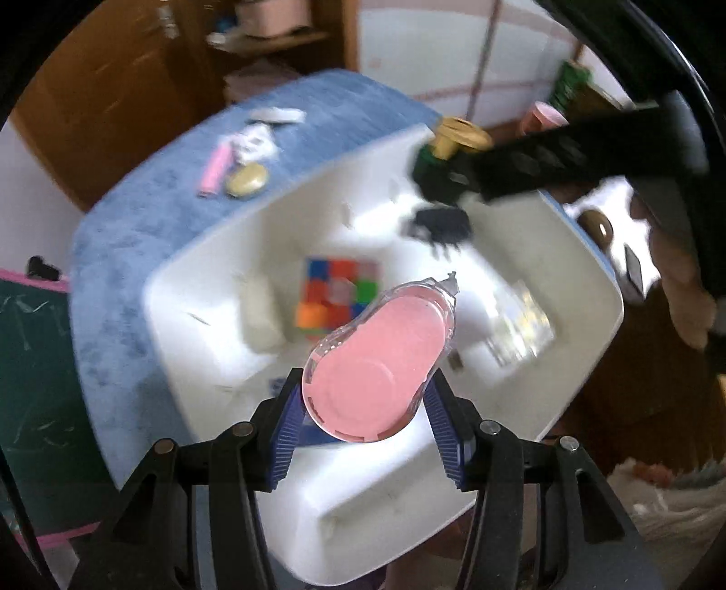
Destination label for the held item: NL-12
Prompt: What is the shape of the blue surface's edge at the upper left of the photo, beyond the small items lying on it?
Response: Curved

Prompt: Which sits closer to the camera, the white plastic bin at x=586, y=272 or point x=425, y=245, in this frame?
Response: white plastic bin at x=586, y=272

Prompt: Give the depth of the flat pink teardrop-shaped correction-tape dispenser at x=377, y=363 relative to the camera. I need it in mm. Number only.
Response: 101

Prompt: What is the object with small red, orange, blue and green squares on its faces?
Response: A puzzle cube

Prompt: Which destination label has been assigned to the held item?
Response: NL-12

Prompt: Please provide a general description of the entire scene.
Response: A black gripper holds a pink item above a white bin that contains several objects, including a multicoloured puzzle cube. The bin rests on a blue surface, where a few more small items lie. Part of another black mechanical device and a person's hand are visible on the right.

